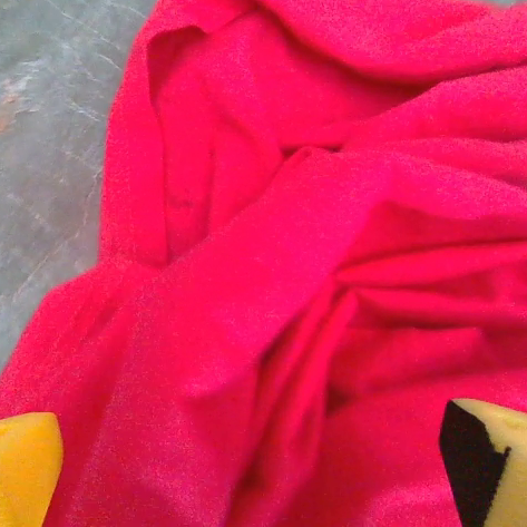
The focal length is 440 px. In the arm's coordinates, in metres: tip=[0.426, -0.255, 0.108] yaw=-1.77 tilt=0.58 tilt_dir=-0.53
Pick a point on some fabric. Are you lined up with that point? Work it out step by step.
Fabric: pixel (353, 228)
Spot straight below the gripper: (228, 394)
Gap right in the image: about 0.040 m
Gap up in the image: about 0.048 m
Image right, in the arm's axes = (cos(yaw), sin(yaw)) = (cos(-1.77), sin(-1.77)) = (-0.198, -0.980)
Image up, in the arm's axes = (-sin(yaw), cos(yaw)) = (0.980, -0.198)
Move = gap right * image right + gap up * image up = 0.040 * (-0.198, -0.980) + 0.048 * (0.980, -0.198) = (0.039, -0.049) m
Goal = tip + move = (0.426, -0.255) + (0.039, -0.049) = (0.465, -0.304) m
Distance to move = sqrt(0.039^2 + (-0.049)^2) = 0.063 m
Lined up (within 0.02 m)? 0.063 >= 0.02, so no
